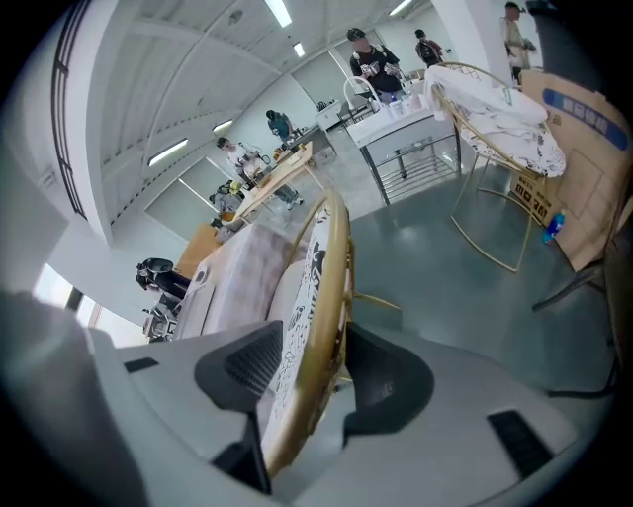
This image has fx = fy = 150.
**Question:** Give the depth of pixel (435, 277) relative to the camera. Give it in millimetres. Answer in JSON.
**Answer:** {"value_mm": 611}

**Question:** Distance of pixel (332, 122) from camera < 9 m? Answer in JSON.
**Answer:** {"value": true}

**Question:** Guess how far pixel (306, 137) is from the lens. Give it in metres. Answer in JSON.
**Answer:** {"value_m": 2.655}

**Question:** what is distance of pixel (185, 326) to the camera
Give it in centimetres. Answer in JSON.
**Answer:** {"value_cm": 40.1}

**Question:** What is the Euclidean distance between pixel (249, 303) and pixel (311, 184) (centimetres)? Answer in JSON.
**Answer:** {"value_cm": 284.7}

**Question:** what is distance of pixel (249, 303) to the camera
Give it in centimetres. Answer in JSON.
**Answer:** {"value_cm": 37.6}

